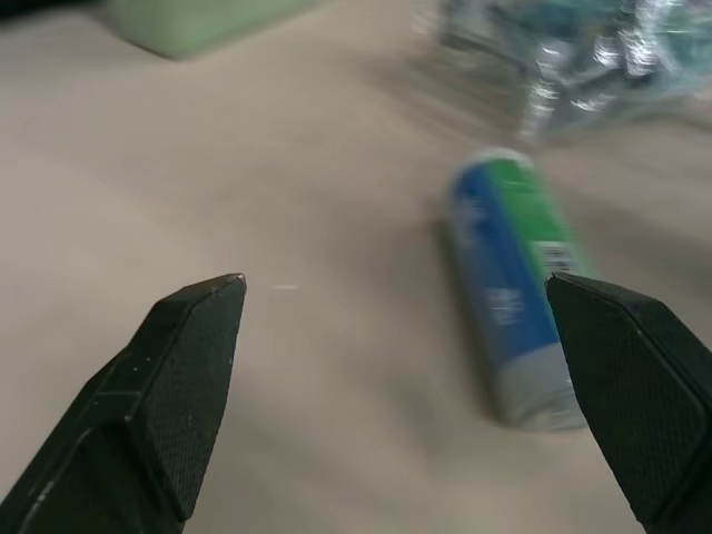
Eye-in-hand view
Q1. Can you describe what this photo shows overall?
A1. A pale beige surface is seen from just behind two dark gripper fingers. A cylindrical item with a blue and green label lies near the right finger, with a shiny, crinkled clear plastic package behind it. Part of a light green object shows at the top left.

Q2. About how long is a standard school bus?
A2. A full-size school bus is usually about 11 to 14 metres long, or roughly 35 to 45 feet.

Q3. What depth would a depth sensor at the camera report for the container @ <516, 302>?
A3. about 0.183m

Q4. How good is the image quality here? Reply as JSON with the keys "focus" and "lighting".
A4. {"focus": "blurry, with the gripper fingers sharper than the background", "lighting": "fairly dim and soft"}

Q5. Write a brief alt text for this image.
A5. Two black gripper fingers over a beige surface with a blue and green labelled cylinder and crinkled clear plastic.

